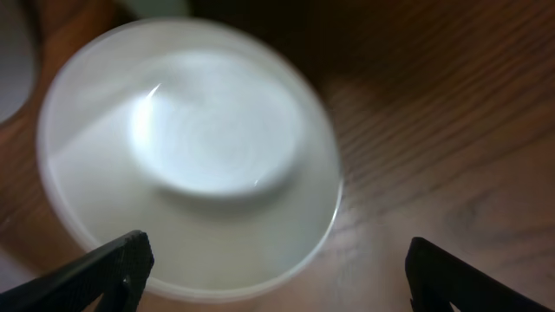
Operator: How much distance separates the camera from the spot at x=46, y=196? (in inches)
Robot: 6.8
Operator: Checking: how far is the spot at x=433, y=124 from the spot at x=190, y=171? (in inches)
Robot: 5.2
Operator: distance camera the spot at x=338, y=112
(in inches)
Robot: 5.6
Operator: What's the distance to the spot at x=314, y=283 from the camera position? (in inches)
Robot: 7.2
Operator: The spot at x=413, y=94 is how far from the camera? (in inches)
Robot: 5.4
